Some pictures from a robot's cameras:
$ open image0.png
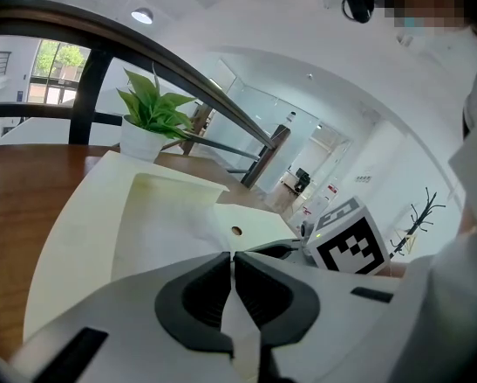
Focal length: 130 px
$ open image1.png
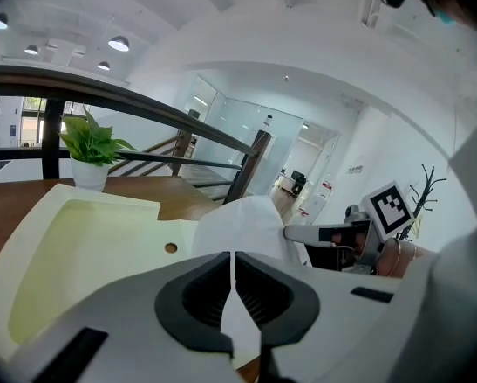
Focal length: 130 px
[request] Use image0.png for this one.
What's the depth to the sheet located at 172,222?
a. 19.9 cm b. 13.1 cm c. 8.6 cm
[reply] a.
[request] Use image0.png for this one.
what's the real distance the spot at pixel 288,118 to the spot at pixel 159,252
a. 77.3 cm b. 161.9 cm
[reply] b.
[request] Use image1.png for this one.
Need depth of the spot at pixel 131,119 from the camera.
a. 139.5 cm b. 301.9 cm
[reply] a.
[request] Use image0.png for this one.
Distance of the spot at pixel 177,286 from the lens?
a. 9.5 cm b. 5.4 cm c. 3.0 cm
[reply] b.
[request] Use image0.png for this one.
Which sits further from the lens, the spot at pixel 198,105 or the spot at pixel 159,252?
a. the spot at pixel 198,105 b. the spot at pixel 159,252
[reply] a.
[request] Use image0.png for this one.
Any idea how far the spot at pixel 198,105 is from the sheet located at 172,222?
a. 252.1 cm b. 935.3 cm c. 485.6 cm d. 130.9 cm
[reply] a.
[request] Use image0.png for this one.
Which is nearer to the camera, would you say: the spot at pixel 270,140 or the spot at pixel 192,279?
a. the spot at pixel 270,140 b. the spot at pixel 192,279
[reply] b.
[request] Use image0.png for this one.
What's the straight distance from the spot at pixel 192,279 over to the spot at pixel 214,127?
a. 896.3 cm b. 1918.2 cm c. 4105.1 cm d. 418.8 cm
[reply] d.
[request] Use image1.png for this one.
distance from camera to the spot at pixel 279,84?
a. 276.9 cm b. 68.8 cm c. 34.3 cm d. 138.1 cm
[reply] a.
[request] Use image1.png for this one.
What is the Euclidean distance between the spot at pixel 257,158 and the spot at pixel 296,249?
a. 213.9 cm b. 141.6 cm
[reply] b.
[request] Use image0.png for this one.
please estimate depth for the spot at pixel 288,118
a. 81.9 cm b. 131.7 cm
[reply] b.
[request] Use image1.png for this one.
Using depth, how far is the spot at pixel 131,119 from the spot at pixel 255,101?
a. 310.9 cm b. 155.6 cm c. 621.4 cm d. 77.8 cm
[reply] a.
